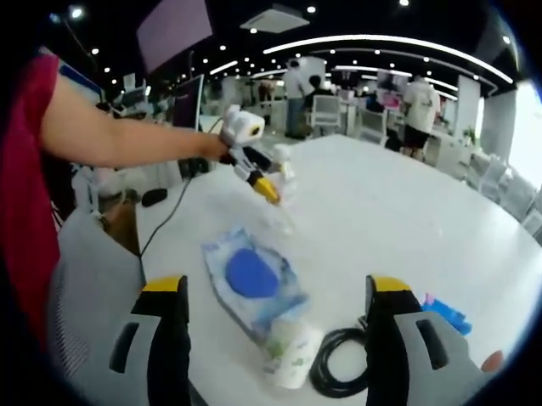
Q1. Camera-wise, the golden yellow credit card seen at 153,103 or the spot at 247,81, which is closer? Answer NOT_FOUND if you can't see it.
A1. NOT_FOUND

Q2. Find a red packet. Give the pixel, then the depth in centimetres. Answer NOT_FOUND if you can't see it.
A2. NOT_FOUND

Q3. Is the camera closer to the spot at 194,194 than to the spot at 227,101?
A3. Yes

